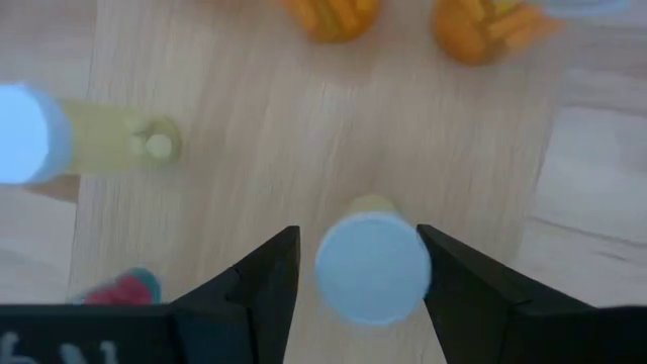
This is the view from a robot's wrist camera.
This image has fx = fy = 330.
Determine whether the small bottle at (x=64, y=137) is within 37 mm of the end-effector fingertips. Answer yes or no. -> no
